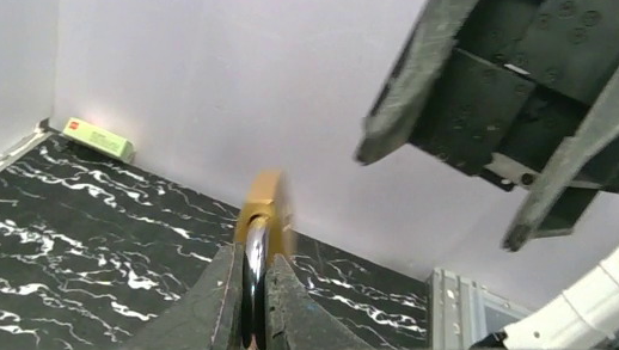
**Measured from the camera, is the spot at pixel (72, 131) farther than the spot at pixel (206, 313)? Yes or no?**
Yes

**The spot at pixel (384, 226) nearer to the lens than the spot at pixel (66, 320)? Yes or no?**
No

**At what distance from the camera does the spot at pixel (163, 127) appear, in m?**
0.875

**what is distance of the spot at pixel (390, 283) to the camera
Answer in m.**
0.857

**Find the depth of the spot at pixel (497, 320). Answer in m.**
0.870

